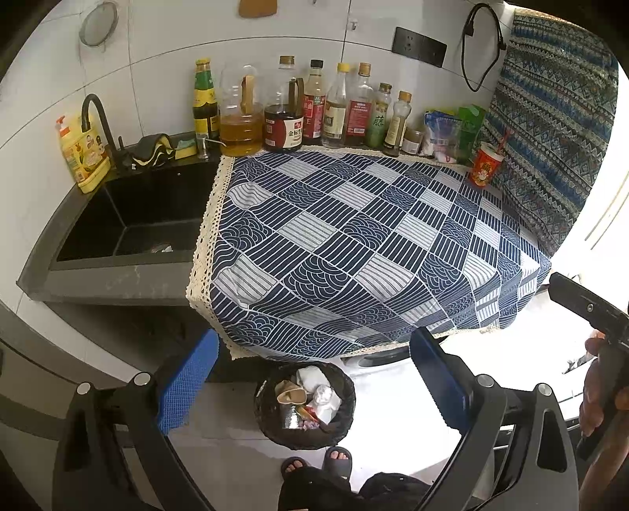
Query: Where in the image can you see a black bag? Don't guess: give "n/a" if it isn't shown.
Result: x=271, y=431
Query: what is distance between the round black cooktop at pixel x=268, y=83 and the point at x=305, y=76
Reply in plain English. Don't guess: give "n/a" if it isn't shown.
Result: n/a
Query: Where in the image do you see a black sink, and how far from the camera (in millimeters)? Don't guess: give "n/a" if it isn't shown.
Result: x=130, y=220, 604 mm
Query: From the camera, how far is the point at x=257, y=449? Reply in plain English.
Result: I'd estimate 801 mm.
